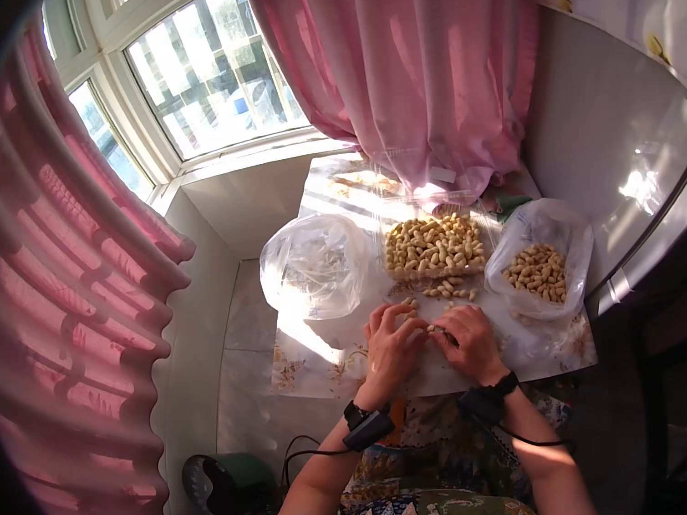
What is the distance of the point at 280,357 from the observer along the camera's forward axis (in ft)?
1.572

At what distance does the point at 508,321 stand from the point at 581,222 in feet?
0.804

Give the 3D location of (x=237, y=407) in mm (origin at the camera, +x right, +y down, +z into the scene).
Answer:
(-468, 619, 990)

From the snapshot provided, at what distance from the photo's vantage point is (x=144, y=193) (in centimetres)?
89.3

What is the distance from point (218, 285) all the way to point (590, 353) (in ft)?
4.183

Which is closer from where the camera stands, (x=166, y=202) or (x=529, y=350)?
(x=529, y=350)

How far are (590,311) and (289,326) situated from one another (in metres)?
0.585

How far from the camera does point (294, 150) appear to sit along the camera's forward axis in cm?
84.8

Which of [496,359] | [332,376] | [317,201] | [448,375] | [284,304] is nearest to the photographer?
[496,359]

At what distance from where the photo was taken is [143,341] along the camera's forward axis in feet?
2.071

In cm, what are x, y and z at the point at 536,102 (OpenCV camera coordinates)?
(47.5, -40.2, 50.1)

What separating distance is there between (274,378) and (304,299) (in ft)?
0.535

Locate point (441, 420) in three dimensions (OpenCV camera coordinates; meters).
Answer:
(0.168, 0.301, 0.425)

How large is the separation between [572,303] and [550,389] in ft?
0.553

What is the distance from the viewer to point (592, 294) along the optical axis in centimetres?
36.2

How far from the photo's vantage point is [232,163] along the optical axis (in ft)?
2.943

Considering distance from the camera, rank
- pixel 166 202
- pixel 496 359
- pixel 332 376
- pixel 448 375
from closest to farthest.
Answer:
pixel 496 359
pixel 448 375
pixel 332 376
pixel 166 202

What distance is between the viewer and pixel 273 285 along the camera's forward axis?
49.9 centimetres

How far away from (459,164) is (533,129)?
0.791ft

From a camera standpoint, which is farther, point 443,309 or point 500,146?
point 500,146

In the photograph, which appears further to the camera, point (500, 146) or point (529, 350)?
point (500, 146)

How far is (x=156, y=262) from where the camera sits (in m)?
0.722

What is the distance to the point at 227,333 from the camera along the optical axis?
3.751ft
